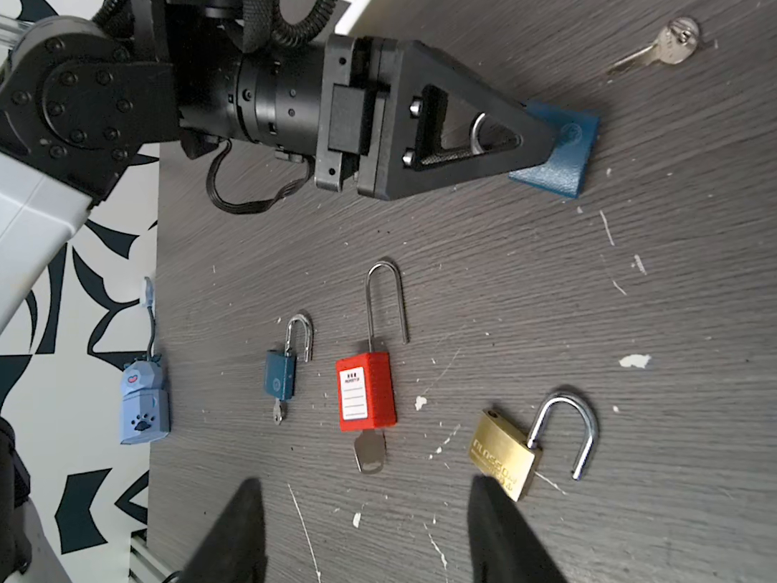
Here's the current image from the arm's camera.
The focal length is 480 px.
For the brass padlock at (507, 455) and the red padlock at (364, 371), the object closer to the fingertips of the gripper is the brass padlock.
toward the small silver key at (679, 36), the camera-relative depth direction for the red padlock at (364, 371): closer
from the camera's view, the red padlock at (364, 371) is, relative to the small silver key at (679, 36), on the left.
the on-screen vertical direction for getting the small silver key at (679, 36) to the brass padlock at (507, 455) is down
